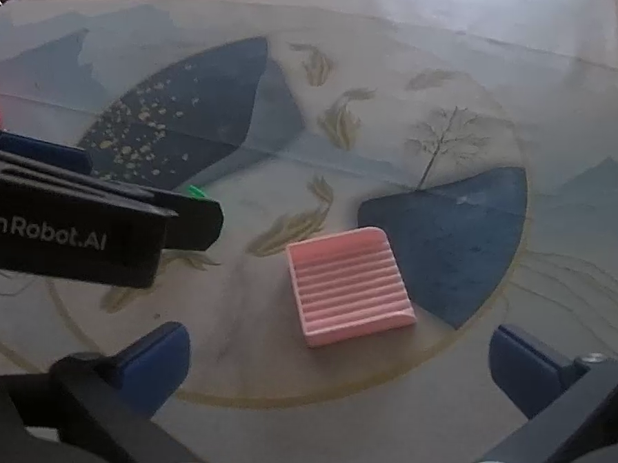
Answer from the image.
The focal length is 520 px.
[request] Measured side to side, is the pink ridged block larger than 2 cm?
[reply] Yes
